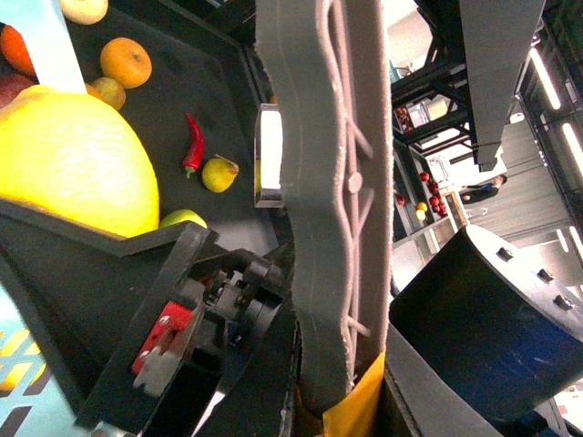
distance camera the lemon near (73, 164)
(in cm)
11.9 cm from the camera.
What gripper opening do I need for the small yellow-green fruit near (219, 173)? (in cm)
Best guess: 6.6 cm.
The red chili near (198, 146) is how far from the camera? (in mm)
Somewhere near 749 mm.
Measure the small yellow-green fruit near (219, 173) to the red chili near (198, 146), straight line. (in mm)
They're about 76 mm apart.
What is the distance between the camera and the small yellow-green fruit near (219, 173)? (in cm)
It's roughly 73.5 cm from the lens.
